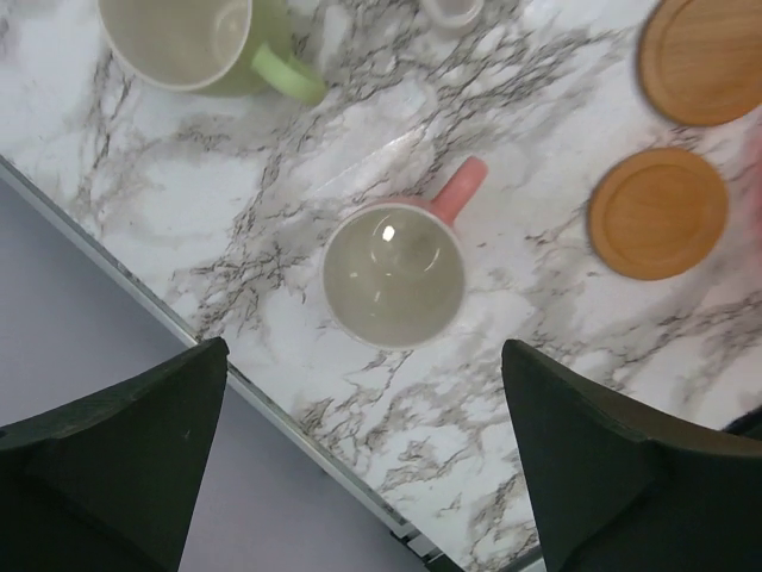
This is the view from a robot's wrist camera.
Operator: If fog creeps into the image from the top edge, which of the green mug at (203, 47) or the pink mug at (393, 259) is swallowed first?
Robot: The green mug
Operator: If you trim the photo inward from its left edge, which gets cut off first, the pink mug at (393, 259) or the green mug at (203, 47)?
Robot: The green mug
